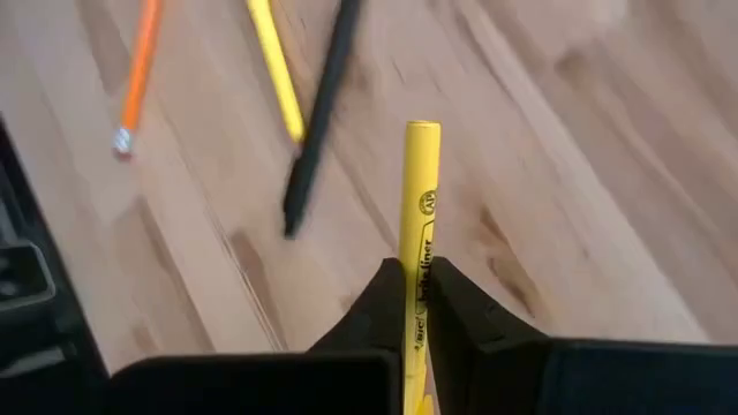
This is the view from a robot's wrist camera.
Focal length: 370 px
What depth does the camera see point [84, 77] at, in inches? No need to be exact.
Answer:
10 inches
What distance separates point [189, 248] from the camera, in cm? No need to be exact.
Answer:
23 centimetres
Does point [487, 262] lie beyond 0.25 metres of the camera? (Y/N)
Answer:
N
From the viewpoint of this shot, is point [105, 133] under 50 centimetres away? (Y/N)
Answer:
Y
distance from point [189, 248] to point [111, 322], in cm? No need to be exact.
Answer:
9 centimetres
